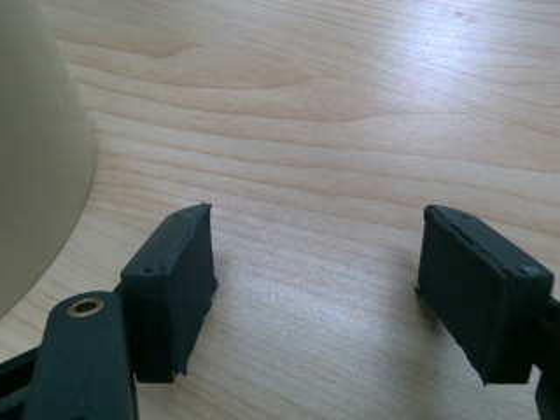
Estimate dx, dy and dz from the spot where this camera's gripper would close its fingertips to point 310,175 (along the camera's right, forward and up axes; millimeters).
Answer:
(-1, 14, 18)

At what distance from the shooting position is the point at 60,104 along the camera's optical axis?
10.6cm

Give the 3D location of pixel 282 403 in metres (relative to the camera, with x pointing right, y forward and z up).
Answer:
(0.001, 0.092, -0.047)

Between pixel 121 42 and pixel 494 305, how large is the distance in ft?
0.547

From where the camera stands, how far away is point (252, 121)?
0.138 m

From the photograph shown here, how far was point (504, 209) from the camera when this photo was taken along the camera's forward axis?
118mm

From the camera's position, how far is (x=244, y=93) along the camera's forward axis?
14.6cm

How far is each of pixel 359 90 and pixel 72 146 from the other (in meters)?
0.101

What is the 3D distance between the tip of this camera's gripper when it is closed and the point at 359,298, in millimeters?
23

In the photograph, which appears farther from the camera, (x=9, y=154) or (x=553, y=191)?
(x=553, y=191)

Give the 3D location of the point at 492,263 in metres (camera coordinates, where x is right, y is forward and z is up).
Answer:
(0.037, 0.066, -0.009)

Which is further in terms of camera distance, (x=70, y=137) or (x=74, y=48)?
(x=74, y=48)

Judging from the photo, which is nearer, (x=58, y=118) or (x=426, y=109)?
(x=58, y=118)

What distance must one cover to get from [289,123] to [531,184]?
0.083 metres

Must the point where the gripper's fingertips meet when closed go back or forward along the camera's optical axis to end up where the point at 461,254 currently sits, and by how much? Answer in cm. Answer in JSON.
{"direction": "back", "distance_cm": 3.8}

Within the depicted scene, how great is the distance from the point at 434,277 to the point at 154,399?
0.238 feet

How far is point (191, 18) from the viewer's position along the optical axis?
0.555 ft

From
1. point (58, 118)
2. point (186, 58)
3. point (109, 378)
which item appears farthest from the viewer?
point (186, 58)

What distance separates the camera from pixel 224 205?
0.120m

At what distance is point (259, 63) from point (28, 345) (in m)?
0.123

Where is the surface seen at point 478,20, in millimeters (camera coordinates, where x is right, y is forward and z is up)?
(89, 167, 85)

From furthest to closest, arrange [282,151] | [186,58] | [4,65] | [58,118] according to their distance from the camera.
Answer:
[186,58], [282,151], [58,118], [4,65]

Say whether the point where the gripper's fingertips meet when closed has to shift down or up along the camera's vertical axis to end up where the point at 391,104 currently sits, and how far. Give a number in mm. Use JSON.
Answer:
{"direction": "up", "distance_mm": 46}

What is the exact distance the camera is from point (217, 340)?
0.100 metres

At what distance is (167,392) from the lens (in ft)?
0.306

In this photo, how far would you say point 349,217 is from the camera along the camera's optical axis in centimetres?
11.7

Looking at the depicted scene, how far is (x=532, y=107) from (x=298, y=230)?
0.337 feet
